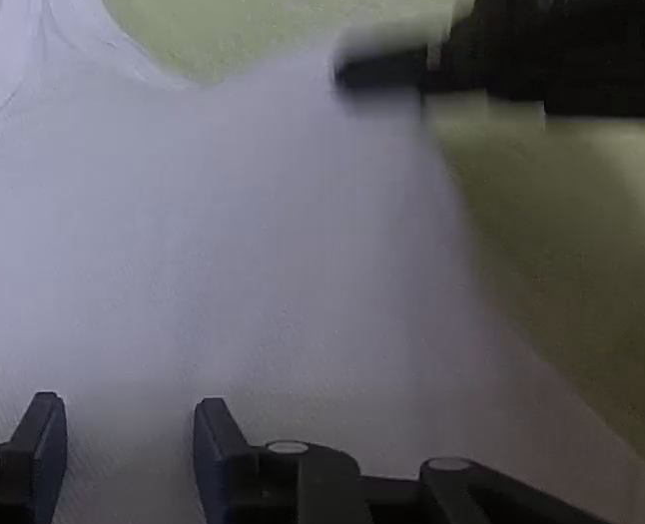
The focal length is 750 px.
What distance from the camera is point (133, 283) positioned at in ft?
0.618

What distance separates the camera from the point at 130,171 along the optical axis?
0.701 feet

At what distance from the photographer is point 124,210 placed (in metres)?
0.203

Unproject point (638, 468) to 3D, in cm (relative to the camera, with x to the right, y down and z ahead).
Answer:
(10.2, 6.3, 21.2)

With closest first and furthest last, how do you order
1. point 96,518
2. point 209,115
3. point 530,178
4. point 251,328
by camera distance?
point 96,518 < point 251,328 < point 209,115 < point 530,178

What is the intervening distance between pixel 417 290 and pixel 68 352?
10.4cm

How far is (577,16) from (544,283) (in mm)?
140

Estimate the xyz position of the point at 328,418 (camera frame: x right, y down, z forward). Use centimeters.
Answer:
(0.2, 3.9, 18.1)

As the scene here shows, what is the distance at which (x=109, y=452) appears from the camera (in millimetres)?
157

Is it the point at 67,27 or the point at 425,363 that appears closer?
the point at 425,363

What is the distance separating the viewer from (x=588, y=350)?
0.806 feet

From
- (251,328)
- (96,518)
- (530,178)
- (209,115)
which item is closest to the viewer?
(96,518)

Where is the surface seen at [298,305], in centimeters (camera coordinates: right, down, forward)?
(-0.7, 1.2, 20.2)

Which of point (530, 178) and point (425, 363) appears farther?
point (530, 178)

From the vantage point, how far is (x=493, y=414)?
200mm

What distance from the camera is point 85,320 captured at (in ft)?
0.580

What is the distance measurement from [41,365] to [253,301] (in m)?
0.059

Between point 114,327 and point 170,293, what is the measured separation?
19 mm

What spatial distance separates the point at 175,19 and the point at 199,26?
0.012m

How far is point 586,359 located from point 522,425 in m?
0.053

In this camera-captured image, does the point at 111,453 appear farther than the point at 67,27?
No

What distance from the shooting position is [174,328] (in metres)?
0.184

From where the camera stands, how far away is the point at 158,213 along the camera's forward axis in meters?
0.206
